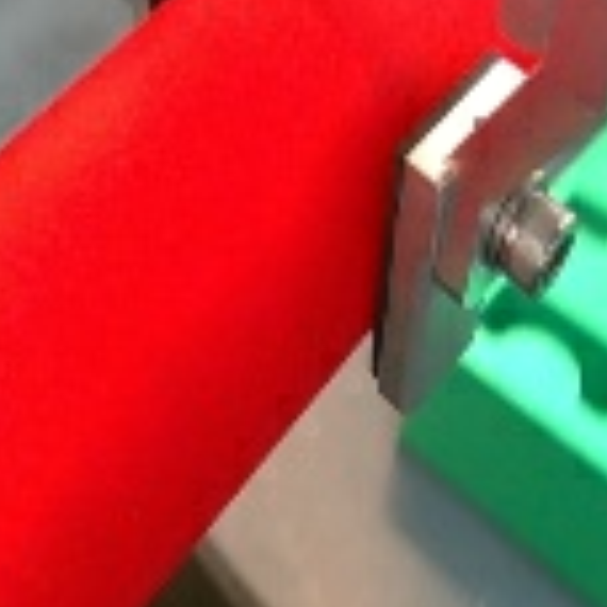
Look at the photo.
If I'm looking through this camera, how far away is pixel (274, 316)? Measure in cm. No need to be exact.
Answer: Pixel (274, 316) lies at roughly 12 cm from the camera.
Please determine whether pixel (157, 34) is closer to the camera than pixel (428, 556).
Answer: Yes.
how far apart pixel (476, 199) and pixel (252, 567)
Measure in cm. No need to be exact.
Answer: The distance from pixel (476, 199) to pixel (252, 567) is 22 cm.
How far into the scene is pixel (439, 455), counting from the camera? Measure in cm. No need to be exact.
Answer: The image puts pixel (439, 455) at a depth of 36 cm.
